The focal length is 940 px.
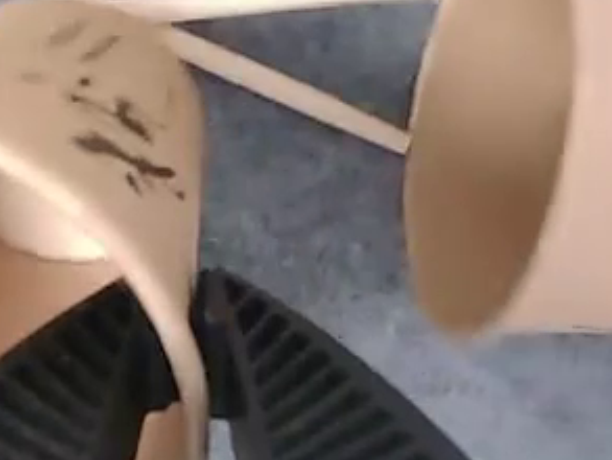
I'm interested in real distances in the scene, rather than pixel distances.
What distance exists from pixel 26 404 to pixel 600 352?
0.472ft

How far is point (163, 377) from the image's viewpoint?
12.1 cm

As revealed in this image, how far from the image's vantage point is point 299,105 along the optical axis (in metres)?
0.201

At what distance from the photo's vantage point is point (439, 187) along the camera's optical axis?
0.633 ft

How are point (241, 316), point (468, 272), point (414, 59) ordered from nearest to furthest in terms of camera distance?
point (241, 316), point (468, 272), point (414, 59)

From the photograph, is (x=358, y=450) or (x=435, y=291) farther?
(x=435, y=291)

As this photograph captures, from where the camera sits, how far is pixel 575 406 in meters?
0.210

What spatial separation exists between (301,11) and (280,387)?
113 millimetres

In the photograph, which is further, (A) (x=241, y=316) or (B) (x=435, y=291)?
(B) (x=435, y=291)

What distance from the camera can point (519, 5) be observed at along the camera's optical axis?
0.574ft

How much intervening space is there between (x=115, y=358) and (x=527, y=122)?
10.3 centimetres

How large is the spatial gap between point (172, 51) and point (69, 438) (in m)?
0.109

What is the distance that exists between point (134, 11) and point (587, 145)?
102 mm

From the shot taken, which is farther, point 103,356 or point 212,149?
point 212,149

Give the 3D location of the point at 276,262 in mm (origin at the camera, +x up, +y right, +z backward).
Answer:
(-7, -6, -203)

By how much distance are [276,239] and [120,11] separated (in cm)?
5.8

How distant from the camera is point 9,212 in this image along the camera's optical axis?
0.189 meters

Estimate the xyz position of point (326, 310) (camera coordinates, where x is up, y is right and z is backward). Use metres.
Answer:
(-0.017, 0.004, -0.204)

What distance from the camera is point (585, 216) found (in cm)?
13.9

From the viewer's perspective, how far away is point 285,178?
0.202 meters

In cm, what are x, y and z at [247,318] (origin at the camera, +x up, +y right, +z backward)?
(-1.1, -0.8, -12.3)

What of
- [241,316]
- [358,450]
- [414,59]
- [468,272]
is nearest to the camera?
[358,450]

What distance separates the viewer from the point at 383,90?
20.3 centimetres
